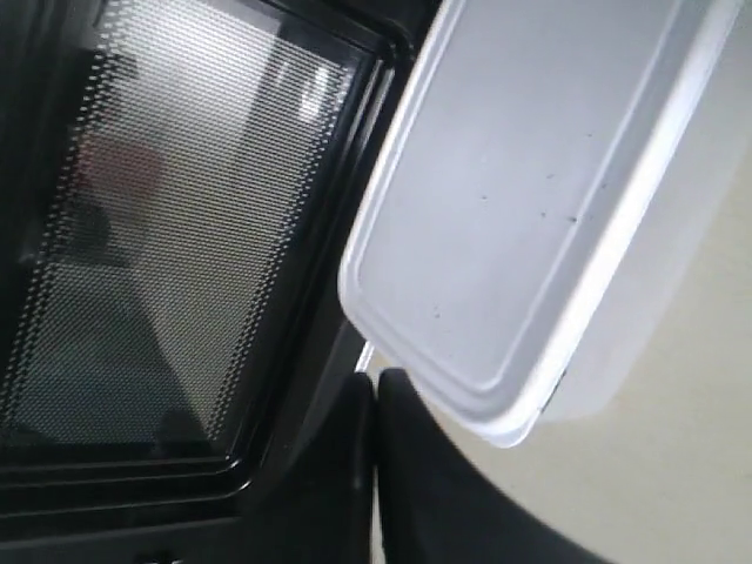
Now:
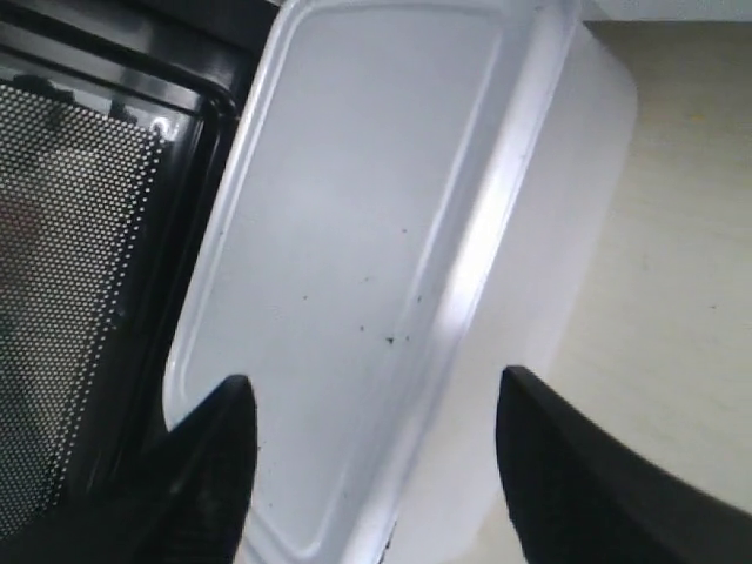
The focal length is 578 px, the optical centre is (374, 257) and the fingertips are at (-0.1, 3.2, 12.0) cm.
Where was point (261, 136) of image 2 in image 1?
[441, 61]
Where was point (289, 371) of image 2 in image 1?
[467, 255]
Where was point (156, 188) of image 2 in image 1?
[338, 119]
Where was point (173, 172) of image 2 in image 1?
[352, 104]
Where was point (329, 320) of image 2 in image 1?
[511, 212]
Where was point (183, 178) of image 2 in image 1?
[360, 110]
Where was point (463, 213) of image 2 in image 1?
[651, 115]
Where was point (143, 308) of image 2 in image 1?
[315, 229]
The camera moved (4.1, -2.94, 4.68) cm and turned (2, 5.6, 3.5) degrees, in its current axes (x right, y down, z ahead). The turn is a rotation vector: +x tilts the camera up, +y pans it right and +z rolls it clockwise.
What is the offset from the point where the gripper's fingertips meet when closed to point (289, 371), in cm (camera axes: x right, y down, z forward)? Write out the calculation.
Match in image 1: (467, 255)
Lens distortion: small
Without the rotation = (467, 255) rotated by (-2, -5.6, -3.5) degrees = (410, 271)
Parallax in x = 410 - 289 = 121 px
Pixels from centre = 410 - 374 = 36 px
Depth = (focal length * move right - pixels from centre * move ahead) / parallax = (578 * 4.1 - 36 * 4.68) / 121 = (2369.8 - 168.48) / 121 = 2201.32 / 121 = 18.2 cm
Right of the camera = (x - centre x) * depth / focal length = (289 - 374) * 18.2 / 578 = -2.7 cm
Down from the camera = (y - centre y) * depth / focal length = (371 - 257) * 18.2 / 578 = 3.6 cm
From the fingertips = (right, down, depth) - fingertips = (-2.7, 3.6, 18.2) - (-0.1, 3.2, 12.0) = (-2.6, 0.4, 6.2) cm
Between the fingers? no
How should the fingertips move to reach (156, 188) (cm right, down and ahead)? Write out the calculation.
Match in image 1: (338, 119)
Lens distortion: small
Without the rotation = (338, 119) rotated by (-2, -5.6, -3.5) degrees = (273, 143)
Parallax in x = 273 - 156 = 117 px
Pixels from centre = 273 - 374 = -101 px
Depth = (focal length * move right - pixels from centre * move ahead) / parallax = (578 * 4.1 - (-101) * 4.68) / 117 = (2369.8 - (-472.68)) / 117 = 2842.48 / 117 = 24.3 cm
Right of the camera = (x - centre x) * depth / focal length = (156 - 374) * 24.3 / 578 = -9.2 cm
Down from the camera = (y - centre y) * depth / focal length = (188 - 257) * 24.3 / 578 = -2.9 cm
From the fingertips = (right, down, depth) - fingertips = (-9.2, -2.9, 24.3) - (-0.1, 3.2, 12.0) = (-9.1, -6.1, 12.3) cm
Between the fingers? no
